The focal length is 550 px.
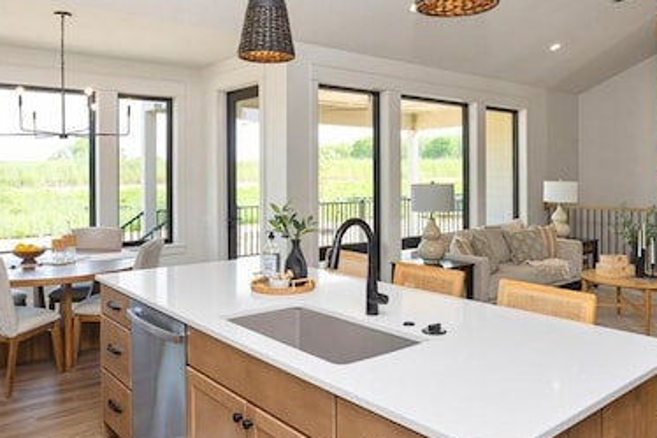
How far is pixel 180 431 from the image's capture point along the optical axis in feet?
7.51

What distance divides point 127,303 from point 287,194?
2.53m

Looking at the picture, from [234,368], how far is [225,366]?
63 mm

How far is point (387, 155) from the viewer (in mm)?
5999

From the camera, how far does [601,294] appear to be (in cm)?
675

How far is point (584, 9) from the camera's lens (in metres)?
5.96

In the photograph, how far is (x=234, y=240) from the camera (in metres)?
6.49

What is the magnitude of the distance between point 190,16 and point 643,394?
4.07m

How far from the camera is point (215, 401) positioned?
79.6 inches

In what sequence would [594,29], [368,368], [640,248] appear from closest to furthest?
[368,368], [640,248], [594,29]

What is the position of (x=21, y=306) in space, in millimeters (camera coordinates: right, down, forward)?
(-2332, 662, 4280)

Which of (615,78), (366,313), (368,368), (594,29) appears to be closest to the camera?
(368,368)

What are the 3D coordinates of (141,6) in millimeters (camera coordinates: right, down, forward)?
(-1432, -1632, 4178)

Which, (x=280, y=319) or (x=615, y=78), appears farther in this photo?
(x=615, y=78)

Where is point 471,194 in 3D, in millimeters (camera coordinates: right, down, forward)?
(1881, -331, 7258)

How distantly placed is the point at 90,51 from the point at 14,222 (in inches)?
75.3

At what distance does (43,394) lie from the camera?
3714 millimetres

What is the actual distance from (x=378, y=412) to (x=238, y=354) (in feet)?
2.34

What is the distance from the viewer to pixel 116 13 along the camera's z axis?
4.34 metres

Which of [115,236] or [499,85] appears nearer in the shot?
[115,236]

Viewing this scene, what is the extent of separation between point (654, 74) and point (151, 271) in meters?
8.00

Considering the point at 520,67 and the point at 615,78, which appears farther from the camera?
the point at 615,78

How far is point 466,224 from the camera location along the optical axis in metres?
7.37
